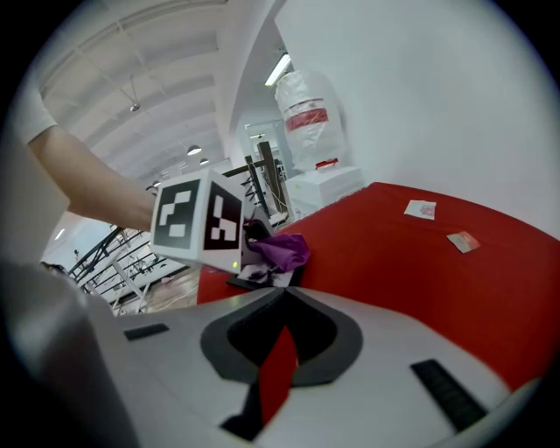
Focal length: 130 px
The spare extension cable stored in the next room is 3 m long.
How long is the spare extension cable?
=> 3 m
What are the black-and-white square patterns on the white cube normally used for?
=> Visual tracking by a camera
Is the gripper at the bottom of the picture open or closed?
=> The gripper appears to be closed.
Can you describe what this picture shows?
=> A wide-angle view from a gripper shows a red-covered surface with a bunched purple cloth and two small cards, next to a person's arm and a white cube with black-and-white markers, in a white room.
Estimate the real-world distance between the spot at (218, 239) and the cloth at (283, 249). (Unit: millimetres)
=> In the real scene, the spot at (218, 239) and the cloth at (283, 249) are separated by 128 mm, point to point.
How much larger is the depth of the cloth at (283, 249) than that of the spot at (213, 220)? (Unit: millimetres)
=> The distance from the camera to the cloth at (283, 249) minus the distance to the spot at (213, 220) comes out to 118 mm.
